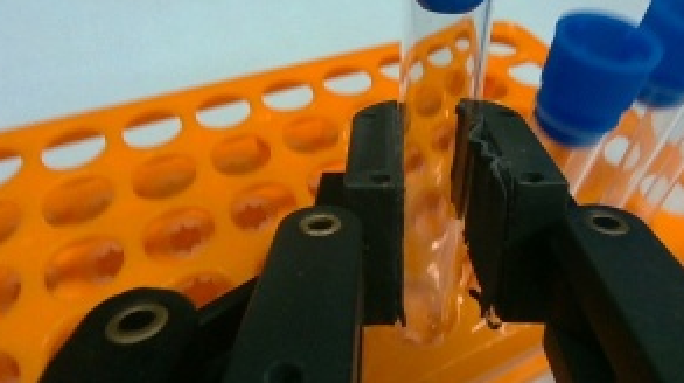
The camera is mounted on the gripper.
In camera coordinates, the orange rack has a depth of 14cm.
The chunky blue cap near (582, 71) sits 7cm from the camera.
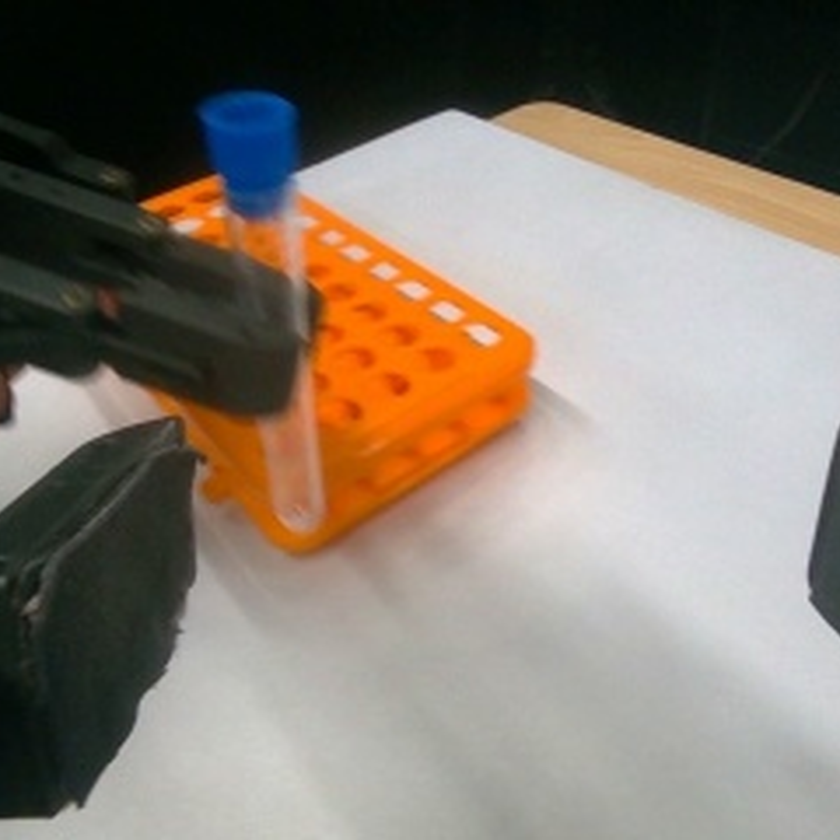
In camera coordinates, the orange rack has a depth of 30cm.
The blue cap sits 14cm from the camera.
